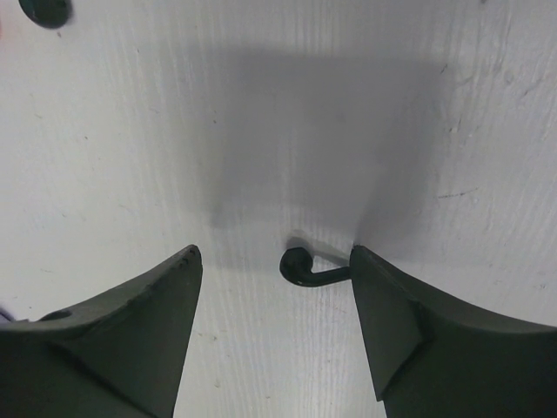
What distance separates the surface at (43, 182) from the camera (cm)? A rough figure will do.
about 17 cm
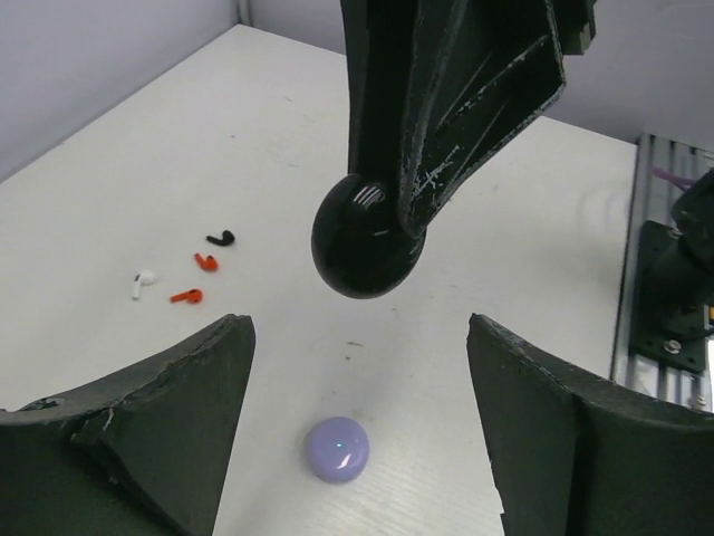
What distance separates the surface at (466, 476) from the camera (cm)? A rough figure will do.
about 36 cm
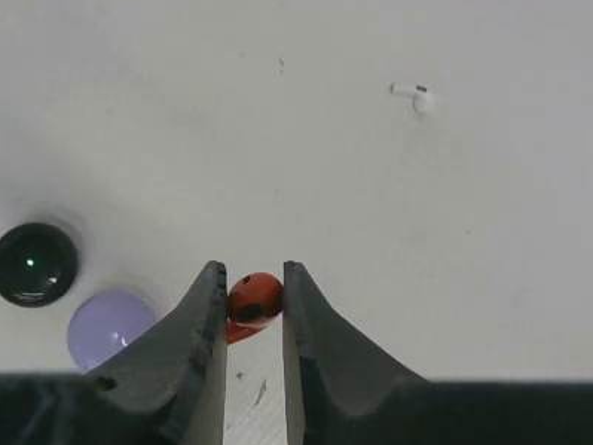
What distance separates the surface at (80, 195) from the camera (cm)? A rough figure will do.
about 35 cm
